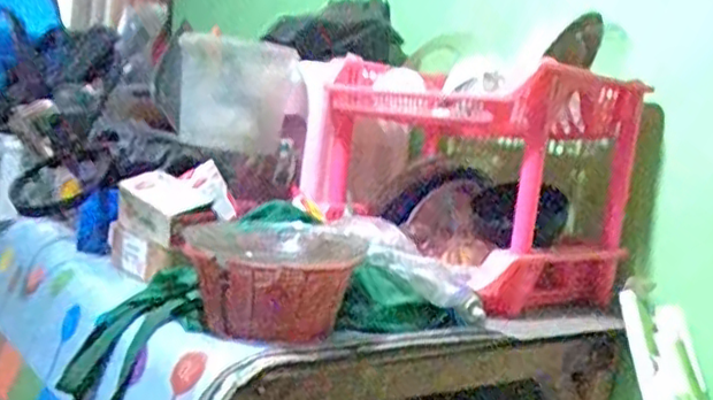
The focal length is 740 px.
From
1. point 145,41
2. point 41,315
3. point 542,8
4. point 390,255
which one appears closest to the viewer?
point 390,255

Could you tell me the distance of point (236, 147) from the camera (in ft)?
4.122

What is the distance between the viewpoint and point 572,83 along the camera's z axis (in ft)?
3.474

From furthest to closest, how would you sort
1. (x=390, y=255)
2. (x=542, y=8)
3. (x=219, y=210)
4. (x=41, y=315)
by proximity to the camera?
(x=542, y=8), (x=41, y=315), (x=219, y=210), (x=390, y=255)

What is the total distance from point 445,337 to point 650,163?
457mm

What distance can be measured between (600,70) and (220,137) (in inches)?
24.28

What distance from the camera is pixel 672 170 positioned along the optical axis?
110.6 centimetres

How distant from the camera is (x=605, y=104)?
110.4 centimetres

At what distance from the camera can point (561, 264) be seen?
113.2cm

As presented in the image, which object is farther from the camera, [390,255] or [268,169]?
[268,169]

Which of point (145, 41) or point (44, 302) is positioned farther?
point (145, 41)

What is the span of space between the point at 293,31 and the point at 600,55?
51.8cm

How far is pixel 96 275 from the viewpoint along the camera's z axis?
1.124 metres

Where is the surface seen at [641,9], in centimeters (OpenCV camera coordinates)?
(61.5, -41.1, 159.1)

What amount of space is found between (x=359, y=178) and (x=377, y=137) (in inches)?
3.09

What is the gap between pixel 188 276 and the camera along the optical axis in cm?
93.7

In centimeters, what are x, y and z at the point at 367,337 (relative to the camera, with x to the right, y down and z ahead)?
(1.3, 15.7, 84.4)

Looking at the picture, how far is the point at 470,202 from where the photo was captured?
3.688 feet

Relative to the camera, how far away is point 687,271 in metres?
1.096

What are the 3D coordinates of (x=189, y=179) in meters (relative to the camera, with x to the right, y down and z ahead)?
(-0.264, -0.032, 1.161)

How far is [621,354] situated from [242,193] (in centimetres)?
67.2

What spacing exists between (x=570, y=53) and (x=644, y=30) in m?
0.688

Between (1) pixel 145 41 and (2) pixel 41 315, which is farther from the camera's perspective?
(1) pixel 145 41
